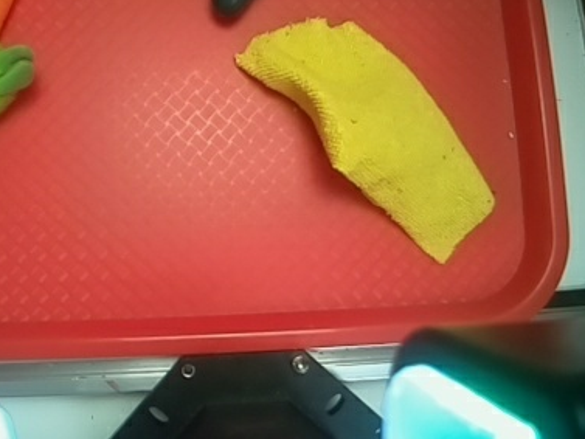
Query: Give the pixel coordinates of the red tray.
Result: 199,293
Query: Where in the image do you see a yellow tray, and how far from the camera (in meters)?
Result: I don't see the yellow tray anywhere in the frame.
